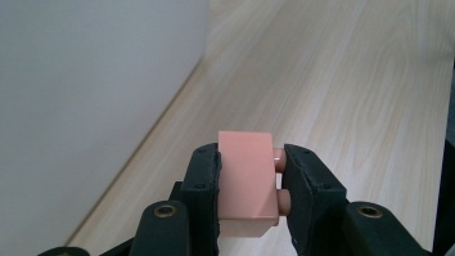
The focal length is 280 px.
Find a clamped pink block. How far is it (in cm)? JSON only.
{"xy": [252, 203], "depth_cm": 9.3}
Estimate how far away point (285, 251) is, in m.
0.180
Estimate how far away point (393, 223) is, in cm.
6.5
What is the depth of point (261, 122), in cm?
22.6
